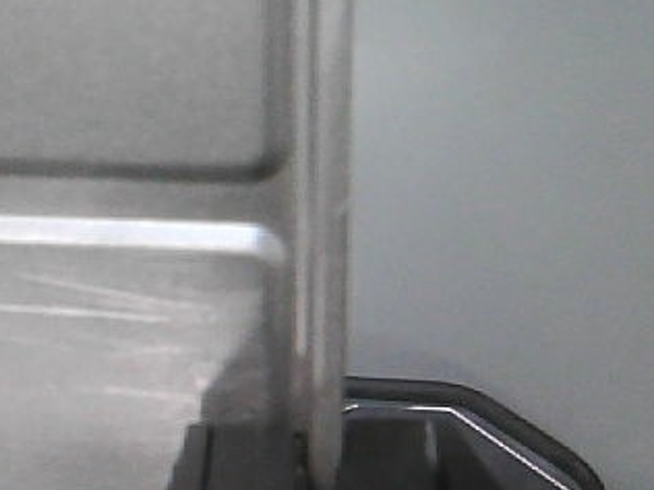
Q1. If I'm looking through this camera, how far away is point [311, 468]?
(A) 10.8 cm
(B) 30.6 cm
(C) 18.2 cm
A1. A

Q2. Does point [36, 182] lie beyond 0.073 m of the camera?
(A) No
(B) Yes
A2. B

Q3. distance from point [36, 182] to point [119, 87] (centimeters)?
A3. 1.7 cm.

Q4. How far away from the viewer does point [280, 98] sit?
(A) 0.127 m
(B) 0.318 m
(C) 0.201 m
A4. A

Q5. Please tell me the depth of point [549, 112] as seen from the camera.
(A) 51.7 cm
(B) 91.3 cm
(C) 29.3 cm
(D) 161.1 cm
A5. B

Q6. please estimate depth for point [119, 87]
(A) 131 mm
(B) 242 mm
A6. A

